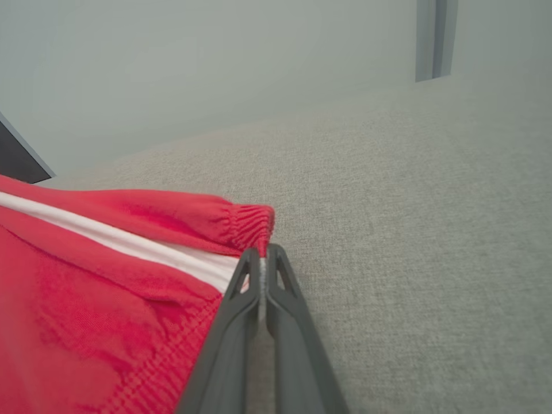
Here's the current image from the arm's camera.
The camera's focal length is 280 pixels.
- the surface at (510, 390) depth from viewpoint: 97mm
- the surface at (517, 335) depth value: 107mm
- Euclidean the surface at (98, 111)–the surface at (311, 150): 594mm
